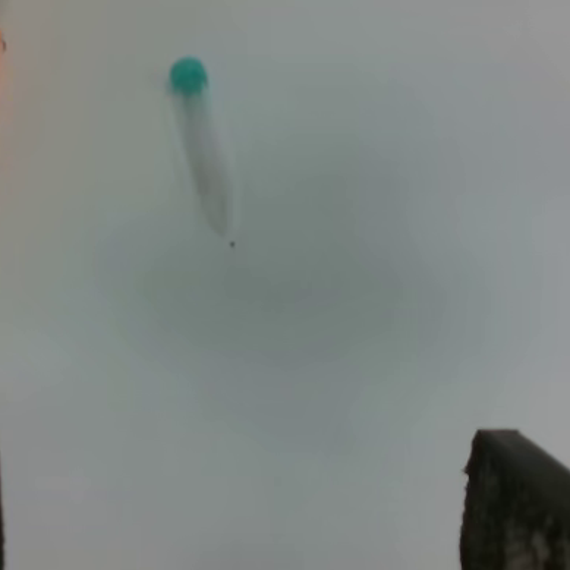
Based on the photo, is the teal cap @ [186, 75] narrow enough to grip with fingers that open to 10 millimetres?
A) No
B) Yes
A)
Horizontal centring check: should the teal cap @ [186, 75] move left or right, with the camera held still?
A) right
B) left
A)
